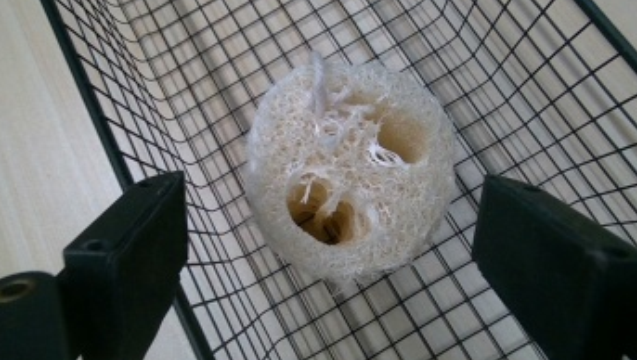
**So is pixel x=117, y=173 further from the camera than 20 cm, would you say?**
no

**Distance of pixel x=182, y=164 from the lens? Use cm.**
Looks like 20 cm.

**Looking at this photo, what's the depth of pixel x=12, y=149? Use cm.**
The depth is 21 cm.

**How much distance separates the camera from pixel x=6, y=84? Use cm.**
Pixel x=6, y=84 sits about 21 cm away.

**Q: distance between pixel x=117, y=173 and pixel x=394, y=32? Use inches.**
Around 6 in, point to point.

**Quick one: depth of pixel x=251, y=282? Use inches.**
Maybe 7 in.

